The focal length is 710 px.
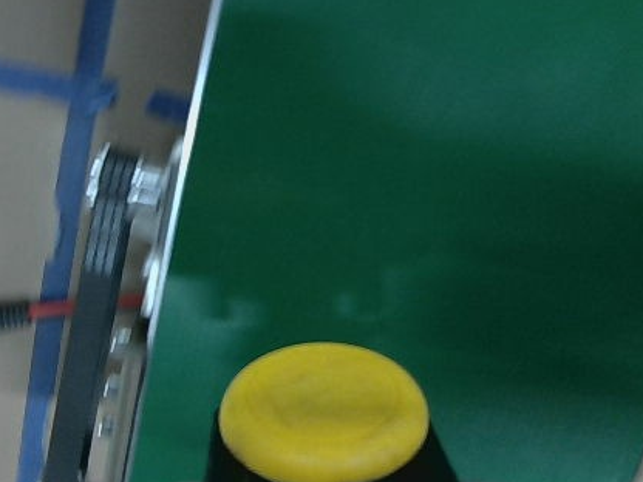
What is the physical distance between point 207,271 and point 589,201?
0.340 ft

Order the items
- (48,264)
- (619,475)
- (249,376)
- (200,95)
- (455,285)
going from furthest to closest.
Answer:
(48,264) → (619,475) → (455,285) → (200,95) → (249,376)

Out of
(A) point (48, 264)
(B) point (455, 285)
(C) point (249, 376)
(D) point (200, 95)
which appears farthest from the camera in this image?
(A) point (48, 264)

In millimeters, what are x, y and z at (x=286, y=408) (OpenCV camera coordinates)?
(-7, 33, 142)

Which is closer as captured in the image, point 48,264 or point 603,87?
point 603,87

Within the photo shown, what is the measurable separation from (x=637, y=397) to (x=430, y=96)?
11.0 cm

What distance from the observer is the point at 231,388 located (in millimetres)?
147

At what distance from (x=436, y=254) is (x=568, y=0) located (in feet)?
0.236

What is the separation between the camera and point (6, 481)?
0.960 feet

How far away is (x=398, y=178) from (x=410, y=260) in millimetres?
23

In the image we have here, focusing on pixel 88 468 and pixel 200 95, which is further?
pixel 88 468

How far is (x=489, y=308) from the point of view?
0.670ft

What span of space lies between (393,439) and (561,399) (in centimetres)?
9.9

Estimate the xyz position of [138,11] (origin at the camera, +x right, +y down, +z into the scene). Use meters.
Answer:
(-0.062, -0.077, 0.233)

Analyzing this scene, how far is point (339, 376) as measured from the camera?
150mm

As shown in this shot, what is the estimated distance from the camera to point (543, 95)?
0.606 ft

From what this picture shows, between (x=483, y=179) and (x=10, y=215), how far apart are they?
6.60 inches

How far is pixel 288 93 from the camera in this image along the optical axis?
17.8cm

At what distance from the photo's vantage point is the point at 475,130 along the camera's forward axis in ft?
0.611

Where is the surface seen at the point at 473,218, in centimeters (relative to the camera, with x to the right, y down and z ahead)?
(4.0, -0.6, 19.5)

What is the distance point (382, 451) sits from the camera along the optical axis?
133 millimetres

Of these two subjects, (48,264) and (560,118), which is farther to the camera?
(48,264)

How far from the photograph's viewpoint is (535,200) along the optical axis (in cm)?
19.5
